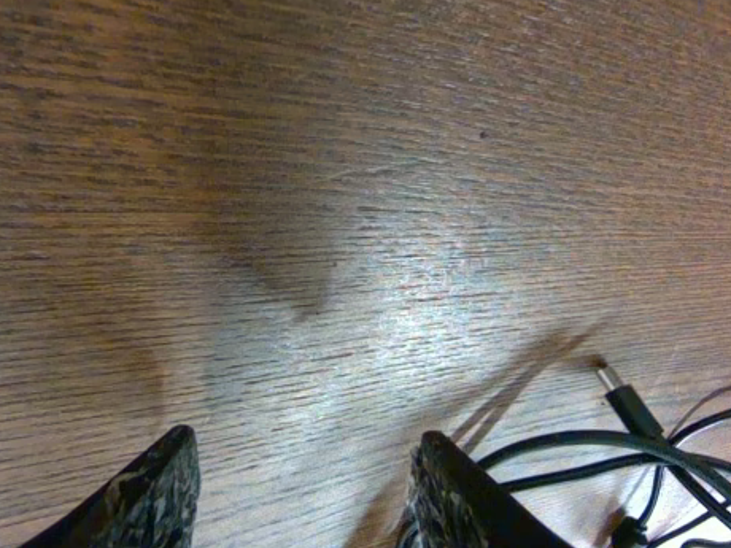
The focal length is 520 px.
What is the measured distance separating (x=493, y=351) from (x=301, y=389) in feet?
0.178

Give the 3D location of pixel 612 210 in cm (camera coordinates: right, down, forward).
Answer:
(6.0, -1.6, 13.2)

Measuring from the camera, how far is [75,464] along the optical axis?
3.73 inches

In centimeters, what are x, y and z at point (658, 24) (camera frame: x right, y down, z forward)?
(5.8, -5.0, 10.8)

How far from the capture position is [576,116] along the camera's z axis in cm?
11.0

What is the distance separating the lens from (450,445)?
0.284ft

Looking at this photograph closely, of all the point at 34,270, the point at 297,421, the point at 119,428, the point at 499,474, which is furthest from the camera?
the point at 499,474

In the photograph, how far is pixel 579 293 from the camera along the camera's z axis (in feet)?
0.469

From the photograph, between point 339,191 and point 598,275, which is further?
point 598,275

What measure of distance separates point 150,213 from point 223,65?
0.025 meters

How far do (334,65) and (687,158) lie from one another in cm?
10.0

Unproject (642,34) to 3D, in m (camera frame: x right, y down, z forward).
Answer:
(0.055, -0.048, 0.107)

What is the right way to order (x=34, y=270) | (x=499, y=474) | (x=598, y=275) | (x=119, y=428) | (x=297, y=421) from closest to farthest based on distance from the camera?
(x=34, y=270), (x=119, y=428), (x=297, y=421), (x=598, y=275), (x=499, y=474)

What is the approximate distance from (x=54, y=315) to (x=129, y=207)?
2.2cm

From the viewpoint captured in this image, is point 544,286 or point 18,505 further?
point 544,286

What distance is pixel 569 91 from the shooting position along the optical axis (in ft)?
0.347

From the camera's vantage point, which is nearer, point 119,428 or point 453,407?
point 119,428

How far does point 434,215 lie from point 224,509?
85 millimetres

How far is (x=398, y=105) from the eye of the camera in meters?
0.089

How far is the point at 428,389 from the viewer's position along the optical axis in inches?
5.30

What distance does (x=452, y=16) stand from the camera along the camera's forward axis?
0.282ft

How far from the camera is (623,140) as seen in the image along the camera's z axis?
0.121 m

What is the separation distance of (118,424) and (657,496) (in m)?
0.255
